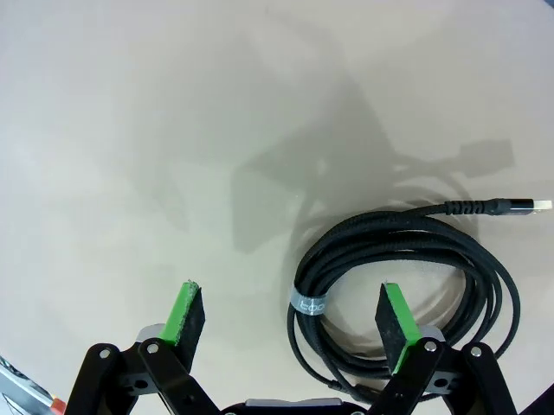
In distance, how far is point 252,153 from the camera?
0.15 m

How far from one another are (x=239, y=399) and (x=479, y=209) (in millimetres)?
236

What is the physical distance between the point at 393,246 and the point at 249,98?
0.10 m

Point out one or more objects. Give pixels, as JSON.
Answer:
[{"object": "grey tie", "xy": [309, 304]}]

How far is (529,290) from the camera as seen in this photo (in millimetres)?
159

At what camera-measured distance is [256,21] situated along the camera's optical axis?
4.85 inches

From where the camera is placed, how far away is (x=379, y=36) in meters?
0.12

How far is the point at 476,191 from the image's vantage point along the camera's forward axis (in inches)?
5.50

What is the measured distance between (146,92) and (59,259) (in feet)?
0.51

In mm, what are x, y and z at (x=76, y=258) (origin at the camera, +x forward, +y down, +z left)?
(197, 32, 149)

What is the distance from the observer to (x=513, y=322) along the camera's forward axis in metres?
0.13

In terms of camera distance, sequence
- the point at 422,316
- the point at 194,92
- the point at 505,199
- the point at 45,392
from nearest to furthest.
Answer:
the point at 505,199 → the point at 194,92 → the point at 422,316 → the point at 45,392

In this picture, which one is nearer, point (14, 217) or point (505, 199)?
point (505, 199)

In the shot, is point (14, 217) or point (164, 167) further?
point (14, 217)

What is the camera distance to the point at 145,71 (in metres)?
0.14

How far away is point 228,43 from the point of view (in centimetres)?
12.9

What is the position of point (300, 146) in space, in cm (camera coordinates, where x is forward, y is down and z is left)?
(14.5, -3.2, -1.1)

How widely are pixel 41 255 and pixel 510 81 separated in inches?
13.29
